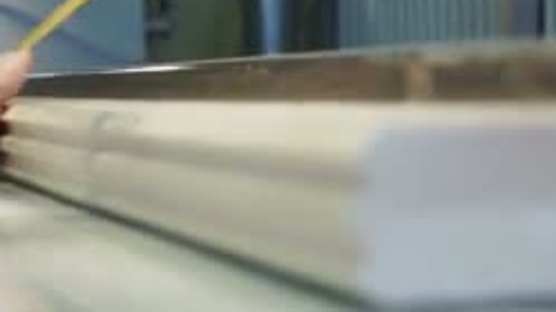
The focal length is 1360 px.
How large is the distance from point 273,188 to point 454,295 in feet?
0.46

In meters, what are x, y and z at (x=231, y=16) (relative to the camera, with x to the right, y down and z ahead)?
(-0.15, -0.46, 4.47)

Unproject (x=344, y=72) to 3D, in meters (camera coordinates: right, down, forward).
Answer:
(0.04, -0.06, 0.90)

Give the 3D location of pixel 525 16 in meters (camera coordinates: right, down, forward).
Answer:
(0.40, -0.23, 2.19)

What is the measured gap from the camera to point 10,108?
1.42 metres

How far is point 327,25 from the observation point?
3909mm

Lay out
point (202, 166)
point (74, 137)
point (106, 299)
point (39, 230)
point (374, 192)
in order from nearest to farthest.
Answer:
point (374, 192) → point (106, 299) → point (202, 166) → point (39, 230) → point (74, 137)

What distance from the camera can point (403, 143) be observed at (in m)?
0.51

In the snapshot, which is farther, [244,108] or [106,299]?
[244,108]

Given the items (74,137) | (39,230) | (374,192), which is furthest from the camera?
(74,137)

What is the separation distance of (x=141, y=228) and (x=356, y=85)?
17cm

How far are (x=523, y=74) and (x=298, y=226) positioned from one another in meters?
0.14

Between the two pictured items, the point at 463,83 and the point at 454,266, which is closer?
the point at 454,266

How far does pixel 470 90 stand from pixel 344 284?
0.63ft

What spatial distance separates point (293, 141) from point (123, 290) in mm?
107

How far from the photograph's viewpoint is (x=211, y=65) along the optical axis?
121 centimetres

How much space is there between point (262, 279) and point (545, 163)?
182 mm

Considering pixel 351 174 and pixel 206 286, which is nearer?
pixel 351 174

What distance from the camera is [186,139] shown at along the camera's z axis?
79cm

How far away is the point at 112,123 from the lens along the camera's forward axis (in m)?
0.99

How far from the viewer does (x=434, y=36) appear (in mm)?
3346

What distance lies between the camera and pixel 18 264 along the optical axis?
74 centimetres

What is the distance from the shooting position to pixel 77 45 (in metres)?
3.38
